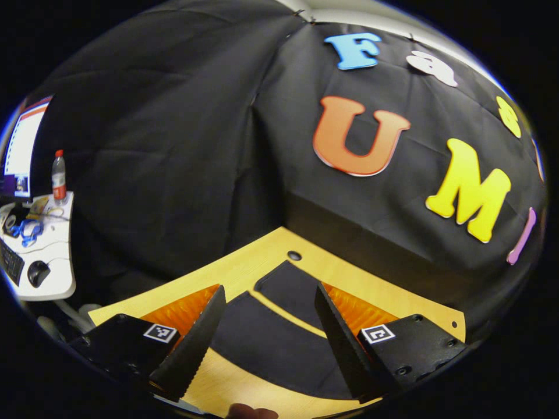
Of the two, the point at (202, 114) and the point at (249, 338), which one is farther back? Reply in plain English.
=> Checking the point at (202, 114) against the point at (249, 338), the farther from the camera turns out to be the point at (202, 114).
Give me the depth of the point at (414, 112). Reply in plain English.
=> The photo places the point at (414, 112) at a depth of 40.4 cm.
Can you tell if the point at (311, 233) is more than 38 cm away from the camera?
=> Yes.
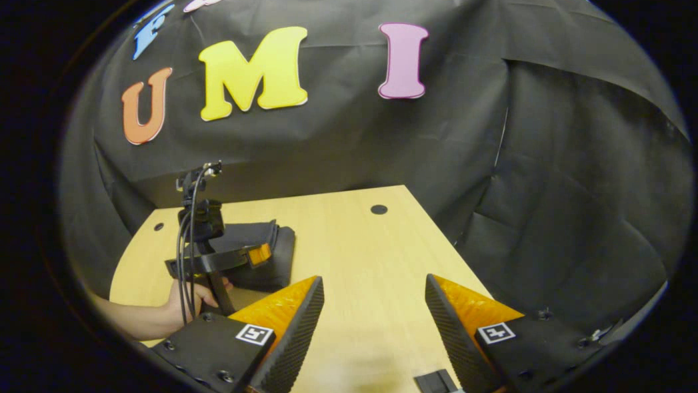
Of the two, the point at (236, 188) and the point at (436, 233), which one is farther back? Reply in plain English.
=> Checking the point at (236, 188) against the point at (436, 233), the farther from the camera turns out to be the point at (236, 188).
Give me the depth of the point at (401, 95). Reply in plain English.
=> The photo places the point at (401, 95) at a depth of 59.6 cm.
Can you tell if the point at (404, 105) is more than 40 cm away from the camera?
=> Yes.
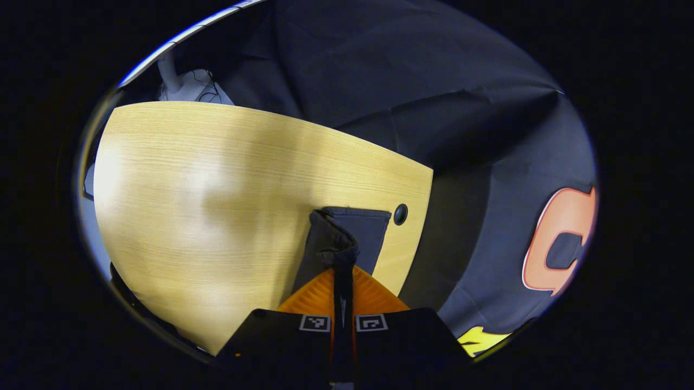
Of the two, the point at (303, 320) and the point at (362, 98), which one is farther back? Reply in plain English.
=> Checking the point at (303, 320) against the point at (362, 98), the farther from the camera turns out to be the point at (362, 98).
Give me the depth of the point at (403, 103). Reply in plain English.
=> The photo places the point at (403, 103) at a depth of 44.4 cm.
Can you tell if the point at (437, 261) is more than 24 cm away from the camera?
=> Yes.
